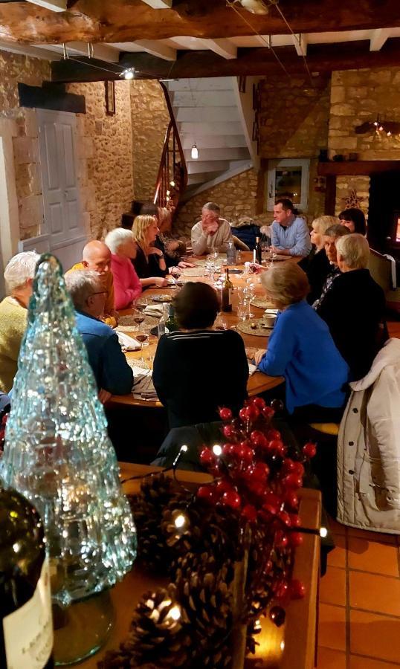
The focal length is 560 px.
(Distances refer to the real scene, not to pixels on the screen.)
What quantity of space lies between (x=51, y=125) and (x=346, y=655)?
6.03 metres

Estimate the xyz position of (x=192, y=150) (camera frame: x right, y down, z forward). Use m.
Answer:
(-0.13, -3.00, 9.10)

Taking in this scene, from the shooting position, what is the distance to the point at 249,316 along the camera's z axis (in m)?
3.77

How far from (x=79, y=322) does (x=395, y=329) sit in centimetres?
393

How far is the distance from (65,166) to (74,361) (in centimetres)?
657

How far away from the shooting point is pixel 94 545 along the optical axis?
792 mm

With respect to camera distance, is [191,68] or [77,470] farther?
[191,68]

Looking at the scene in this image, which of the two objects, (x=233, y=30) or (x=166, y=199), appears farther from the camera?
(x=166, y=199)

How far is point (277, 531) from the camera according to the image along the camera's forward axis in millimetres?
837

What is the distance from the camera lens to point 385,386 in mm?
2473

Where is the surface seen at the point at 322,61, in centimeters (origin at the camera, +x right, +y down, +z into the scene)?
(129, -287, 586)

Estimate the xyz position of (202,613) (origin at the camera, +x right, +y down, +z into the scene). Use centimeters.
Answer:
(0, 35, 70)

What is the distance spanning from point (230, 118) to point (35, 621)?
923 cm

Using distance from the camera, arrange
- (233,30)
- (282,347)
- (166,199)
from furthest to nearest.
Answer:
(166,199)
(233,30)
(282,347)

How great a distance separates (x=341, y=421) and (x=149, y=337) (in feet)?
3.97

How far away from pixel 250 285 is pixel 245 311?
0.55 m

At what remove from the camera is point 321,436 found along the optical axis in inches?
114

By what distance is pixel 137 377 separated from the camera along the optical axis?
2.69 m

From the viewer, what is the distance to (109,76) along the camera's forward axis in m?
6.31

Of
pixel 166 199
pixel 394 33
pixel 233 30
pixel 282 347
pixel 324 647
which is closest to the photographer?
pixel 324 647

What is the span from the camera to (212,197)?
1074cm

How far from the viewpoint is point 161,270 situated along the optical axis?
5.06 metres
